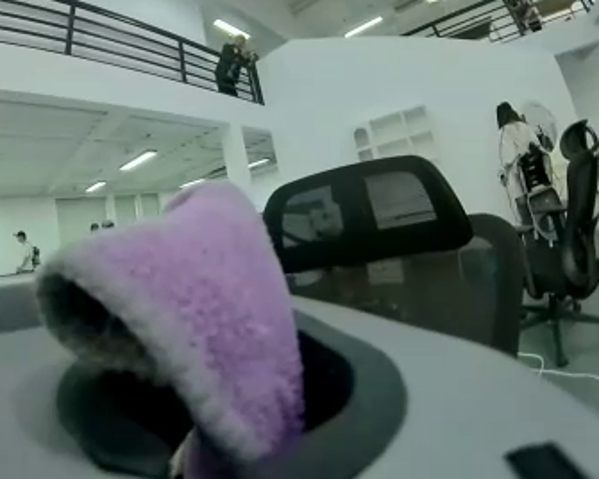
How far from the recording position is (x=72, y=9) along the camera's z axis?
1.37 meters

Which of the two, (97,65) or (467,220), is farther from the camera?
(97,65)

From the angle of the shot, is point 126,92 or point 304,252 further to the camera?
point 126,92

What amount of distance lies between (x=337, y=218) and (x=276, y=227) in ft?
0.33

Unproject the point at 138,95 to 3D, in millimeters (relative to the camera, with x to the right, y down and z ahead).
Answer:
(-1541, -1335, 2025)

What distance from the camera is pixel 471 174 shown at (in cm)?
263.1

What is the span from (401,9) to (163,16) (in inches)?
231.87

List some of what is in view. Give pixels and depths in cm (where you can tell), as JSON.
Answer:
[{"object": "cloth", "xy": [195, 306]}, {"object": "chair", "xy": [374, 208], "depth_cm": 41.6}]

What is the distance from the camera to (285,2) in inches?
183.01

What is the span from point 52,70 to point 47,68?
0.161ft

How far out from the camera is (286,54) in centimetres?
336.7

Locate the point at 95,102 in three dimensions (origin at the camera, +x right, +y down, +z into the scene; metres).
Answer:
(-1.769, -1.114, 1.703)

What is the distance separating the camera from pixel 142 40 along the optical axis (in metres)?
2.16

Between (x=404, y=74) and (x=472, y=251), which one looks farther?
(x=404, y=74)

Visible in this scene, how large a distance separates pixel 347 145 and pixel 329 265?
304.8 cm

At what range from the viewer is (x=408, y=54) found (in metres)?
2.62

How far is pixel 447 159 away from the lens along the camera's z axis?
8.842ft

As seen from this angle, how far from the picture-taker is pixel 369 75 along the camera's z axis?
2.88 m
